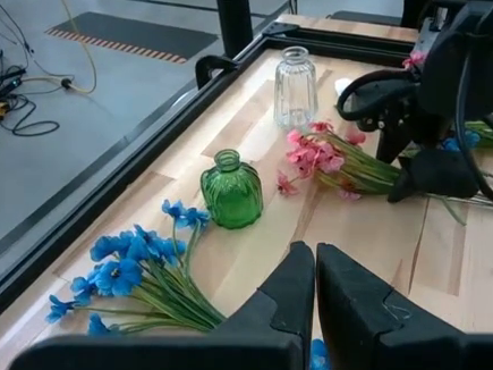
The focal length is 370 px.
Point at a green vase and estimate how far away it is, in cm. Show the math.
Location: (230, 185)
Edge pixels: (221, 151), (242, 226)
Span in pixels = √((242 - 221)² + (226 - 151)²) = 78 px
Real span ≈ 8.6 cm
Depth = focal length · real span / span in pixels = 370 · 8.6 / 78 = 40.8 cm
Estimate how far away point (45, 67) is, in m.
2.619
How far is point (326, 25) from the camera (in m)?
0.792
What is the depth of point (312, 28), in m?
0.761
